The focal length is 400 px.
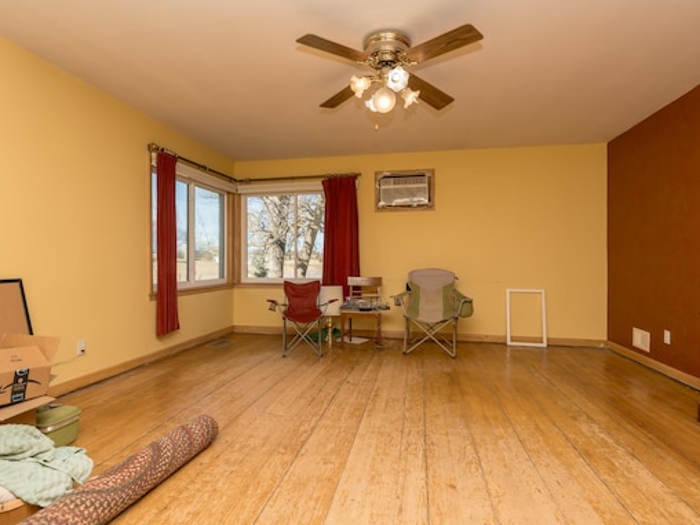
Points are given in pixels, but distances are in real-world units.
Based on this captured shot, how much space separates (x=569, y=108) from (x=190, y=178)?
3.83 meters

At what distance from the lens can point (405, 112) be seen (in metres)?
3.65

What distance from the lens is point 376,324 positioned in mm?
4930

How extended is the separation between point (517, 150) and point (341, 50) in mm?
3408

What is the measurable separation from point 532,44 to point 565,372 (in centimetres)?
270

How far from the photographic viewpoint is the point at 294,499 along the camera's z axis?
5.51 feet

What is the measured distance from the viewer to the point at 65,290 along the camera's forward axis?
9.30 ft

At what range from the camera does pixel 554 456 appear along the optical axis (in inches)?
81.6

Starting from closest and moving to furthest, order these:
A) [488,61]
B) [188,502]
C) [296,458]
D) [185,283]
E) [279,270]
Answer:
1. [188,502]
2. [296,458]
3. [488,61]
4. [185,283]
5. [279,270]

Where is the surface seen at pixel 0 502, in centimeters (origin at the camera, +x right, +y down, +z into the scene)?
(-122, 83, 137)

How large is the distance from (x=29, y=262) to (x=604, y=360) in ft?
16.3

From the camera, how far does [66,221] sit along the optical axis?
284cm

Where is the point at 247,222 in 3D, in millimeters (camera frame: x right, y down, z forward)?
(-1425, -559, 5418)

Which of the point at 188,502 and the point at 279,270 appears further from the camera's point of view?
the point at 279,270

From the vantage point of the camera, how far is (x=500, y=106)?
3473mm

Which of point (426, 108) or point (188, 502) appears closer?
point (188, 502)

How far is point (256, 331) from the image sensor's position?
17.5 ft

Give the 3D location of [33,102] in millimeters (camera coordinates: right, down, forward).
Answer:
(-2120, -1072, 2554)

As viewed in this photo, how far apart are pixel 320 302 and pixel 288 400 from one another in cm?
185

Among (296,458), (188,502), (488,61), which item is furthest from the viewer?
(488,61)

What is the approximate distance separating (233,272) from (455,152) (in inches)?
128

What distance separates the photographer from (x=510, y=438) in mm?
2273
